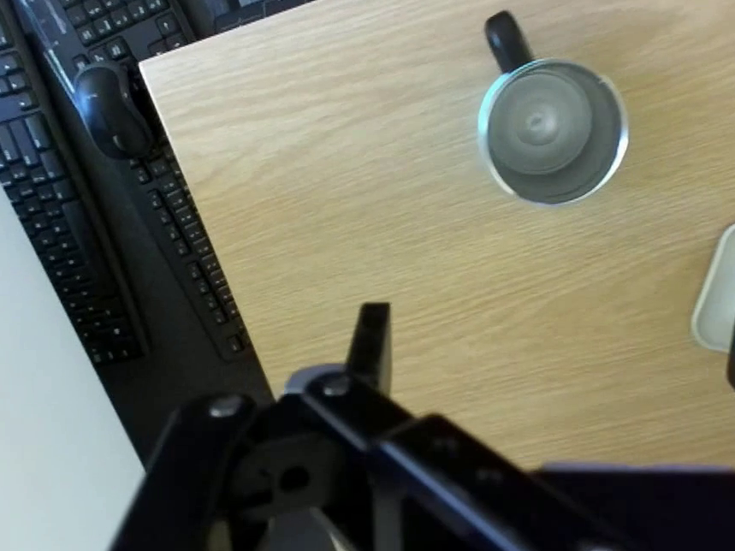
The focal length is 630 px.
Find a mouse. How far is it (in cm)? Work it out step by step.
Pixel: (112, 114)
Edge pixels: (85, 125), (134, 103)
Apparent span = sqrt((134 - 85)^2 + (125 - 103)^2) = 54 px
Actual span: about 5.2 cm
Depth = focal length * actual span / apparent span = 630 * 5.2 / 54 = 60.7 cm
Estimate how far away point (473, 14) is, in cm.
47.1
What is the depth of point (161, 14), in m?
0.621
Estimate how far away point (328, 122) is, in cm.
50.1
